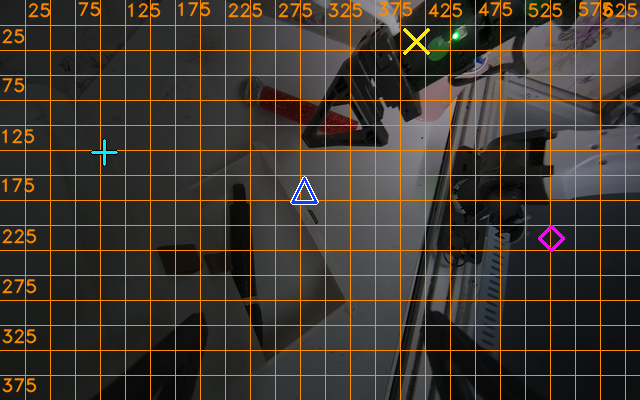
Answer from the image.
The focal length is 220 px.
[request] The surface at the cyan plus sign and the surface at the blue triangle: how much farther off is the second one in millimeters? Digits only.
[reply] 252
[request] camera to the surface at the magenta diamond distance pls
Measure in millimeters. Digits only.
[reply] 397
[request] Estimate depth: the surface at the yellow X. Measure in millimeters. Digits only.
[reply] 176
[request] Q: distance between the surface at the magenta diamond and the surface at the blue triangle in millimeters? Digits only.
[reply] 446
